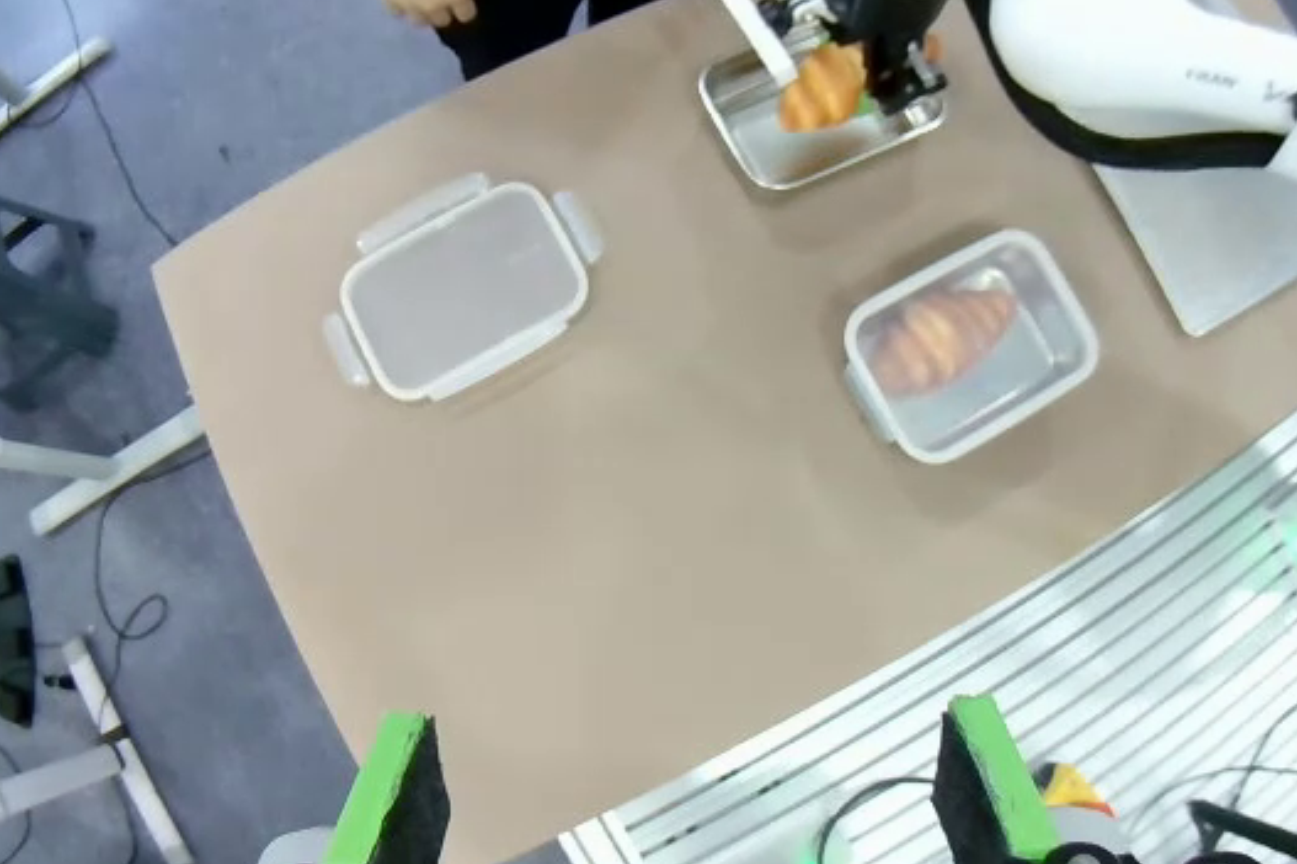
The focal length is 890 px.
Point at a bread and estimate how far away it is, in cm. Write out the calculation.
Pixel: (941, 333)
Edges: (910, 300), (969, 369)
Apparent size = √((969 - 910)² + (369 - 300)²) = 91 px
Actual size ≈ 7.1 cm
Depth = focal length · actual size / apparent size = 890 · 7.1 / 91 = 69.4 cm
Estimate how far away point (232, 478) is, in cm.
67.9
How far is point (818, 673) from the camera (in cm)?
68.5
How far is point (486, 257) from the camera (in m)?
0.694
